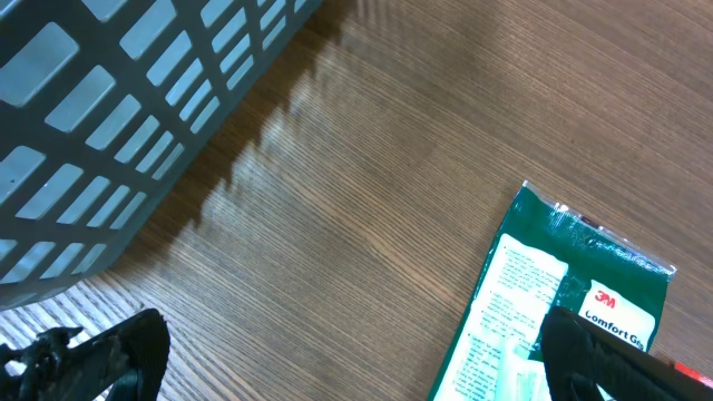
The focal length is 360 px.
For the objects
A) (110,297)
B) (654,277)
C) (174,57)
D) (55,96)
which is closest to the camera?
(55,96)

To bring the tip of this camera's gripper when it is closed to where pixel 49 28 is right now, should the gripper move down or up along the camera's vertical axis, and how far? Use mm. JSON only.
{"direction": "up", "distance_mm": 86}

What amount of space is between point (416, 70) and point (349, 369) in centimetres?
23.9

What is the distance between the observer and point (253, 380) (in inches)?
9.68

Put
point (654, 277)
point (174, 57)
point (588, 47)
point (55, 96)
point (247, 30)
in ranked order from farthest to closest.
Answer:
point (588, 47)
point (654, 277)
point (247, 30)
point (174, 57)
point (55, 96)

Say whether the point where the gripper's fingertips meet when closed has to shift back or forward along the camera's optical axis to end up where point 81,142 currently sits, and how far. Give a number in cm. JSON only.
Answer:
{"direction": "forward", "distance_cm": 5.0}

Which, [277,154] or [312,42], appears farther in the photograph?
[312,42]

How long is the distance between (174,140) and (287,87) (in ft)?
0.362

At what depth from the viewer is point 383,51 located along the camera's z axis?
0.305 m

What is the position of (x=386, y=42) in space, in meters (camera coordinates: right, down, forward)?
(0.024, -0.135, 0.307)

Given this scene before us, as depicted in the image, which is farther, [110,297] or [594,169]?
[594,169]

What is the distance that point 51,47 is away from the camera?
113mm

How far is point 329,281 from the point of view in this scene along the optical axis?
0.263 meters

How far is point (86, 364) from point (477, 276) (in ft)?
0.817

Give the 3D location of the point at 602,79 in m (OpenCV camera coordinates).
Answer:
(0.214, -0.107, 0.314)

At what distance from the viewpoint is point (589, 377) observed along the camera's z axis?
74mm

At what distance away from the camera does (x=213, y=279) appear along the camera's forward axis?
10.15 inches

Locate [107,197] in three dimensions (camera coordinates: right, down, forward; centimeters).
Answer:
(-12.9, -0.2, 18.4)

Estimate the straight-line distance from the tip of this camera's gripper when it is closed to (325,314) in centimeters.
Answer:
17.1

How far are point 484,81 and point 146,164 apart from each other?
261 mm

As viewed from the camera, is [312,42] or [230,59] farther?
[312,42]

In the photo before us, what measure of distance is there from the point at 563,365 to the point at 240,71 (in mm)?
232

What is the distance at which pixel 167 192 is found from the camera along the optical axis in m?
0.256

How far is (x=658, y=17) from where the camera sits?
331 millimetres

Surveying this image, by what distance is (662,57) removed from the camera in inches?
12.70

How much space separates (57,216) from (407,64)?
0.258m

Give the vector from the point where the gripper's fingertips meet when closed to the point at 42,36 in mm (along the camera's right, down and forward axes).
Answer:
(-94, -84, 13)
